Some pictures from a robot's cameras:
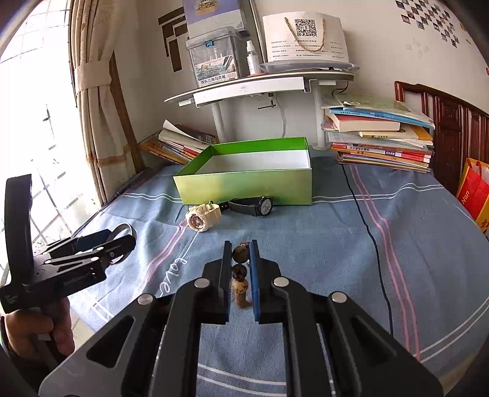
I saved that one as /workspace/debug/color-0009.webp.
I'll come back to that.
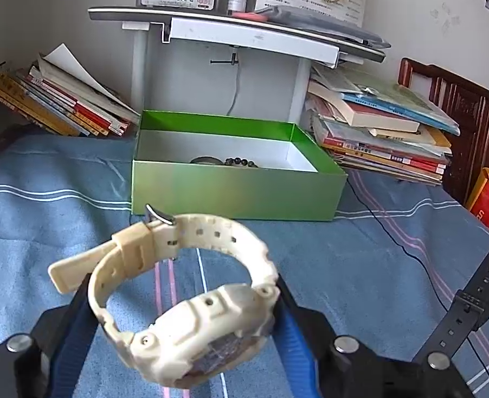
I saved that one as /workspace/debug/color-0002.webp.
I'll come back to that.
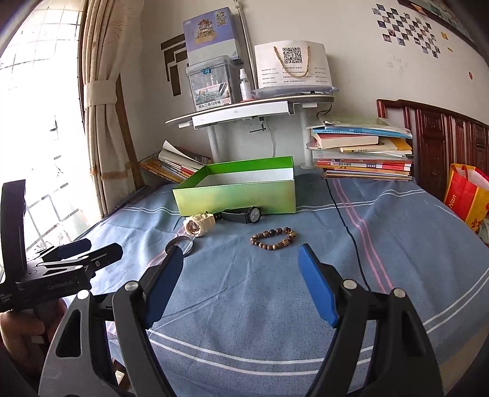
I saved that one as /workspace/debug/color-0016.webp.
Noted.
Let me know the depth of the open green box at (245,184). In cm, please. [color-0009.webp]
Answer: 33.9 cm
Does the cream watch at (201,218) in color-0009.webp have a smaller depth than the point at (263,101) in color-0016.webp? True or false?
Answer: true
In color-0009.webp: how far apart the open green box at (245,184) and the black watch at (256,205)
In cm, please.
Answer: 4.7 cm
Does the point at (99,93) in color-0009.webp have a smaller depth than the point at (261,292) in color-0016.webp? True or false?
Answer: false
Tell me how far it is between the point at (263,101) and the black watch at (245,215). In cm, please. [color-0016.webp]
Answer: 26.5 cm
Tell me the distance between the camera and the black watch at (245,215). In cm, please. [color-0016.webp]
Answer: 36.0 cm
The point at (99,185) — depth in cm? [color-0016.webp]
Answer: 49.6 cm
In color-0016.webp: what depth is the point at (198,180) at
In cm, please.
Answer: 54.6 cm
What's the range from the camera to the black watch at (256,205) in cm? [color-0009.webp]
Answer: 31.7 cm
